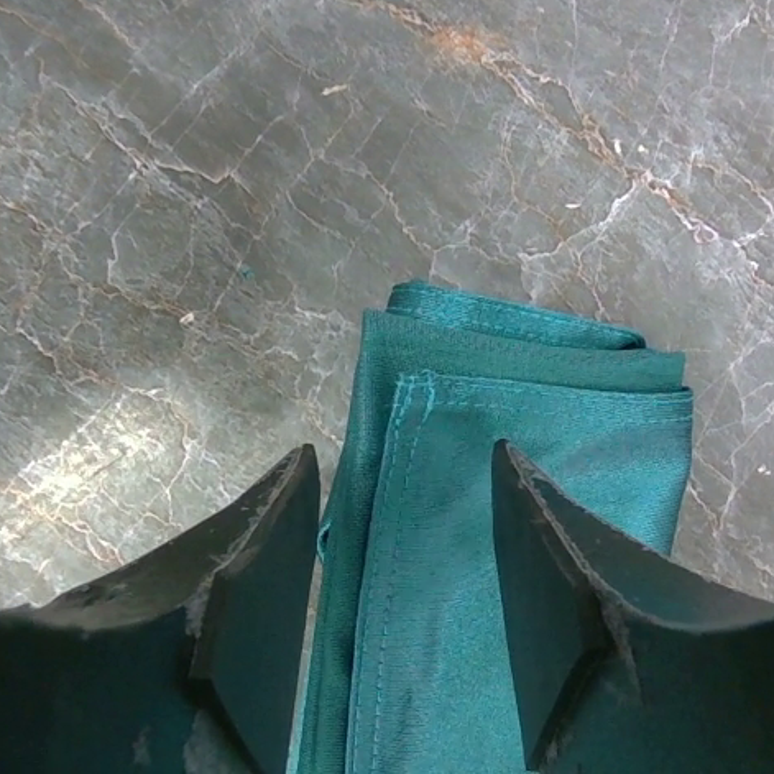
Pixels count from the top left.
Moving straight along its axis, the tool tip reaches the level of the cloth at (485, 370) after 24 millimetres.
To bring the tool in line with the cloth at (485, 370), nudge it right.
